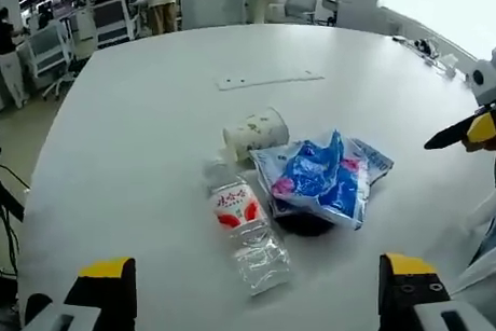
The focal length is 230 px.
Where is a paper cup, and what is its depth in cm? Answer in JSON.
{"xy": [263, 129], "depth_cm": 31.7}
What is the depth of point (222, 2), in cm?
133.3
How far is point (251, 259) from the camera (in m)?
0.219
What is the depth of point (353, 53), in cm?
79.3
